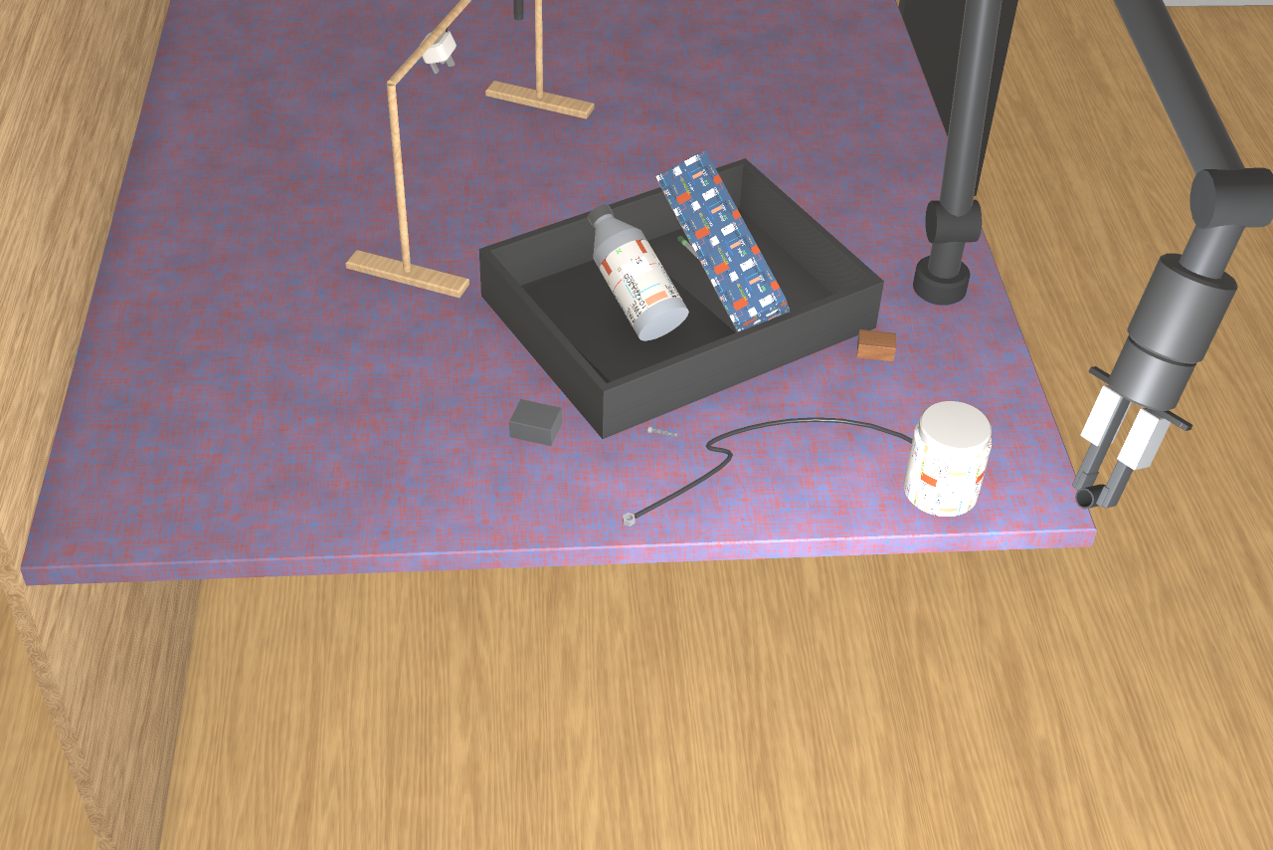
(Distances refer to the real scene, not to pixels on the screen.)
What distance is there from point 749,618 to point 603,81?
2.930 ft

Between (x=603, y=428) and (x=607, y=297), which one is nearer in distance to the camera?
(x=603, y=428)

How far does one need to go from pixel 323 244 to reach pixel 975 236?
83.7 cm

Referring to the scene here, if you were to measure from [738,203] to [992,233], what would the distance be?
138.1 cm

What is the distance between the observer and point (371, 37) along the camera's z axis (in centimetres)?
248.0

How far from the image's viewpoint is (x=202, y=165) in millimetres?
2223

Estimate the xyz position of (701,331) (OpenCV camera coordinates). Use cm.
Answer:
(7.9, -11.3, 195.5)

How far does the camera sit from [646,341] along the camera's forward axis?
6.359 ft

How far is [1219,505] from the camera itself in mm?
2850

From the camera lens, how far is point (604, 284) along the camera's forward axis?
6.612ft

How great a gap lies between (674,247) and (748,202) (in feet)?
0.41

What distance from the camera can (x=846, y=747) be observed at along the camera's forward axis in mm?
2453

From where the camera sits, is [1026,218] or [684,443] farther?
[1026,218]

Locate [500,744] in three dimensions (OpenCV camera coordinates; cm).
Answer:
(-20.6, 48.6, 243.8)

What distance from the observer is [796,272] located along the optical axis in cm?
208.7

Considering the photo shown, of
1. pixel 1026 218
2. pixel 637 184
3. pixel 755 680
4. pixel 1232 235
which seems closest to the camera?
pixel 1232 235

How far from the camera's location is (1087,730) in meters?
2.49
